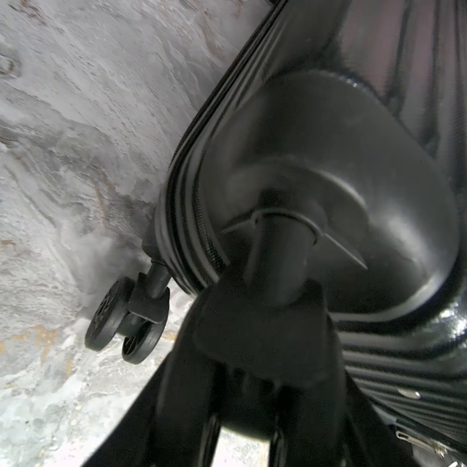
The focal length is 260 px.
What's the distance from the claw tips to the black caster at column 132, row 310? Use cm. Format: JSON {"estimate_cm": 13.8}
